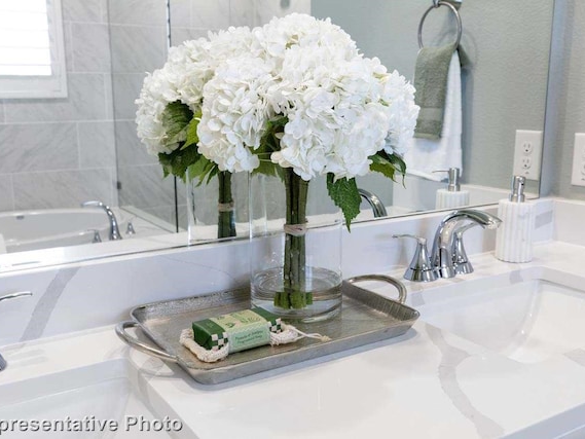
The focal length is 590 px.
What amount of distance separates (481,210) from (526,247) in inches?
6.1

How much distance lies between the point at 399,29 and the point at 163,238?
0.76 metres

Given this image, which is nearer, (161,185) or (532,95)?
(161,185)

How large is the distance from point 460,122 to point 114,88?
87 centimetres

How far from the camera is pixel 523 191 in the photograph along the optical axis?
1.38m

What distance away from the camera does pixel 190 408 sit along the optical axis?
728 mm

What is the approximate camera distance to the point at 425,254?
124 centimetres

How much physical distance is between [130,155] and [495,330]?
819mm

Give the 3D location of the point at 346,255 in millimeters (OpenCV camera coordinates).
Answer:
(112, 74, 1223)

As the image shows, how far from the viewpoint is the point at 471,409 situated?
73 centimetres

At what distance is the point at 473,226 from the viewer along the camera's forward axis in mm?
1327

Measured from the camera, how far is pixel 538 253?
1.45m

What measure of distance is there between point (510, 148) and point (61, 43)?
112 centimetres

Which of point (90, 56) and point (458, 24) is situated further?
point (458, 24)

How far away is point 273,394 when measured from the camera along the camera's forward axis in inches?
30.2

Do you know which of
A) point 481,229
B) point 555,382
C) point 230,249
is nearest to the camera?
point 555,382

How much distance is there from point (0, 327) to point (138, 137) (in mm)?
407

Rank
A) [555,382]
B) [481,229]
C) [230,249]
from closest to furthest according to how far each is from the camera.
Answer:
[555,382] < [230,249] < [481,229]

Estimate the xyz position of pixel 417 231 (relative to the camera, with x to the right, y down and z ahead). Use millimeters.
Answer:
(284, 28, 1343)

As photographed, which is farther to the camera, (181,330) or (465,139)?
(465,139)

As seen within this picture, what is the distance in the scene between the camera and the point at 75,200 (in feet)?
3.58

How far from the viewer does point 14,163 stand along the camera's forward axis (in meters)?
1.07

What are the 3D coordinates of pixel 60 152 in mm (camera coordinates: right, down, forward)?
(-439, -126, 1113)
